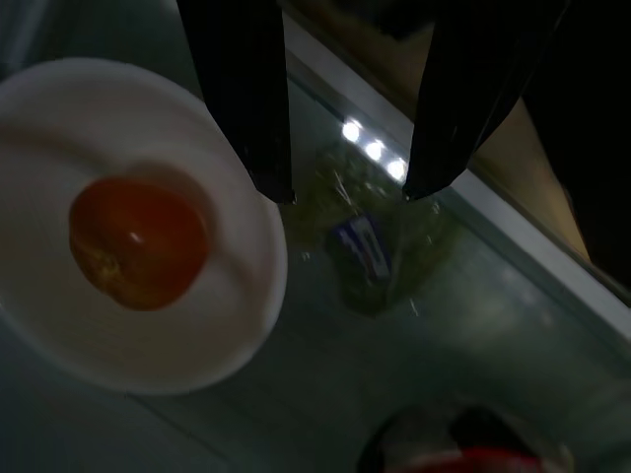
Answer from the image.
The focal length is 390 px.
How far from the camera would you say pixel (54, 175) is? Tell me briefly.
Looking through the camera, pixel (54, 175) is about 19.4 cm away.
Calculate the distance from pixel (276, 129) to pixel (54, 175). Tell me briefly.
Between pixel (276, 129) and pixel (54, 175), the distance is 16.6 cm.
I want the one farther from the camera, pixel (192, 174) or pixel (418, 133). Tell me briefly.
Of the two, pixel (192, 174) and pixel (418, 133), the farther is pixel (192, 174).
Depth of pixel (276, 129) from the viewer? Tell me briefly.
Along the camera's viewing axis, pixel (276, 129) is 8.1 cm out.
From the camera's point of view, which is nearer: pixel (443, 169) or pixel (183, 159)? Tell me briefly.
From the camera's viewpoint, the closer of pixel (443, 169) and pixel (183, 159) is pixel (443, 169).
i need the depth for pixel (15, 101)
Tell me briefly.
Pixel (15, 101) is at a depth of 16.6 cm.
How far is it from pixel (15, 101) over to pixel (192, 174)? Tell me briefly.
Pixel (192, 174) lies at a distance from pixel (15, 101) of about 7.8 cm.
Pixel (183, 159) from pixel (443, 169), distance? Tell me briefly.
The vector from pixel (183, 159) to pixel (443, 169) has a length of 14.6 cm.
